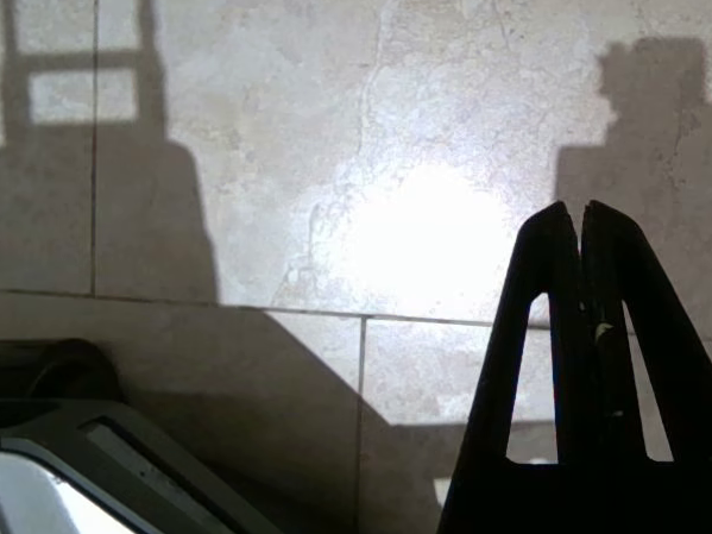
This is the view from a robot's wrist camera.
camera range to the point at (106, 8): 57.4 centimeters
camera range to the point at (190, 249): 58.4 centimeters
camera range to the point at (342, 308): 56.6 centimeters
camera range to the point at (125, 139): 58.4 centimeters
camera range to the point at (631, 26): 49.7 centimeters
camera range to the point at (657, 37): 49.4 centimeters
